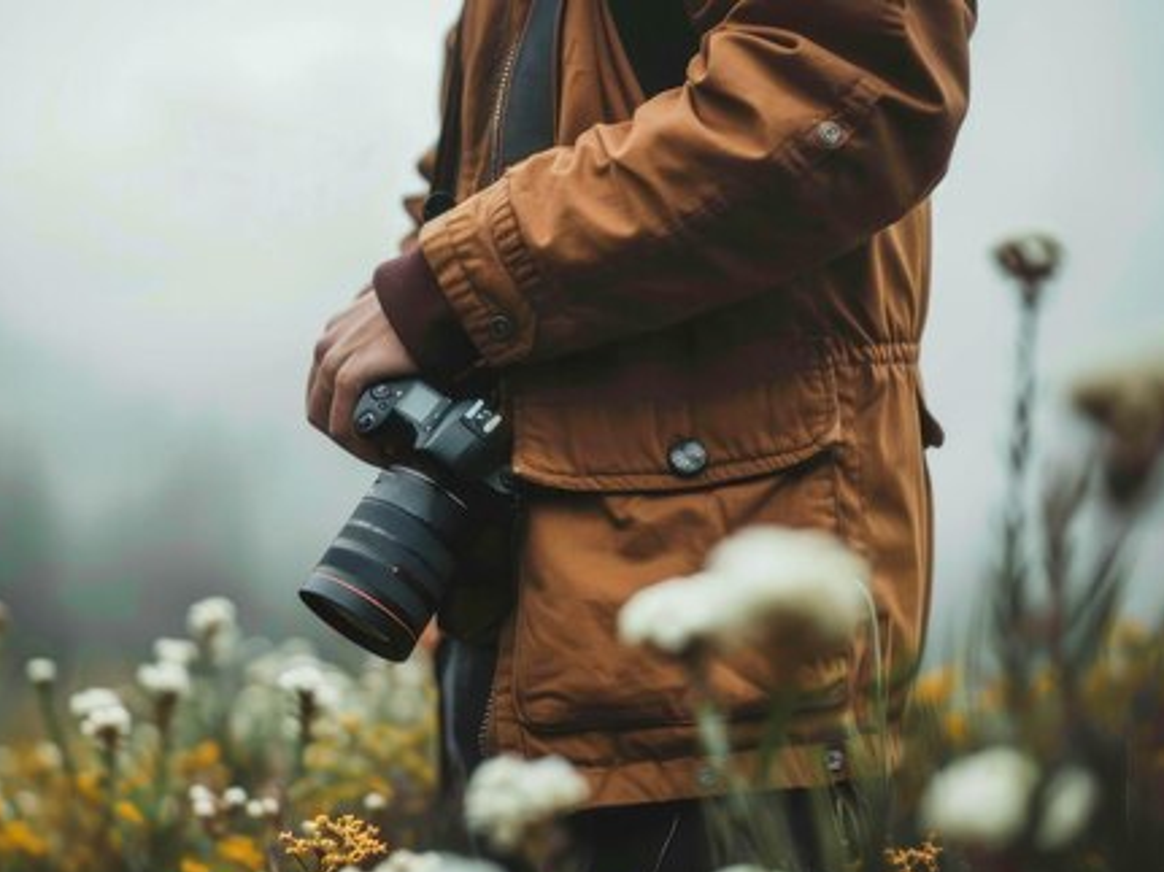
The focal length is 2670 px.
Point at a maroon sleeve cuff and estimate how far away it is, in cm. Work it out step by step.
Position in the image: (425, 319)
Edges: (392, 260), (457, 379)
Size in pixels = √((457 − 392)² + (379 − 260)²) = 136 px
Actual size ≈ 7.7 cm
Depth = focal length × actual size ÷ size in pixels = 2670 × 7.7 ÷ 136 = 151.2 cm
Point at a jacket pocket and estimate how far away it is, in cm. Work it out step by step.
Position in the image: (663, 535)
Edges: (530, 727), (795, 346)
Size in pixels = √((795 − 530)² + (727 − 346)²) = 464 px
Actual size ≈ 25.6 cm
Depth = focal length × actual size ÷ size in pixels = 2670 × 25.6 ÷ 464 = 147.3 cm
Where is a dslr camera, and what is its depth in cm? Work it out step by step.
Position in the image: (411, 514)
Edges: (357, 643), (460, 400)
Size in pixels = √((460 − 357)² + (643 − 400)²) = 264 px
Actual size ≈ 14.9 cm
Depth = focal length × actual size ÷ size in pixels = 2670 × 14.9 ÷ 264 = 150.7 cm
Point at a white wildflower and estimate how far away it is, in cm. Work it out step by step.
Position in the image: (757, 595)
Edges: (619, 619), (868, 576)
Size in pixels = √((868 − 619)² + (619 − 576)²) = 253 px
Actual size ≈ 9.2 cm
Depth = focal length × actual size ÷ size in pixels = 2670 × 9.2 ÷ 253 = 97.1 cm
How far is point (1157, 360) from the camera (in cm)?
95.9
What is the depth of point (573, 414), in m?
1.498
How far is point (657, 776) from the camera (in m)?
1.454
